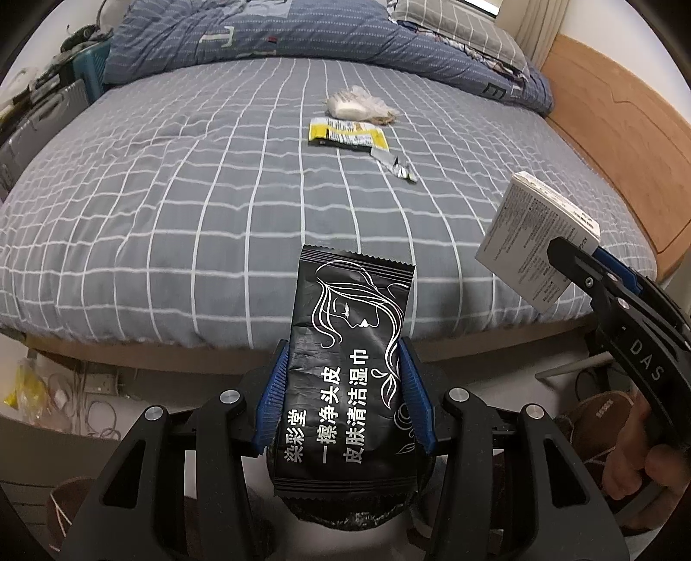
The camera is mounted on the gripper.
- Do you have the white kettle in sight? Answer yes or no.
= No.
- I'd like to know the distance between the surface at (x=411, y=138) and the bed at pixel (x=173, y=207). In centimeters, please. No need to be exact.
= 35
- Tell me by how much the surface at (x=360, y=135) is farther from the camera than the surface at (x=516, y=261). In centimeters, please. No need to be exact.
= 18
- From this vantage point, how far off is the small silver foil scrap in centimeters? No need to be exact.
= 31
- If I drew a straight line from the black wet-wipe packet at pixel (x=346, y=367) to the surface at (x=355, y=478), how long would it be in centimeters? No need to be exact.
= 5
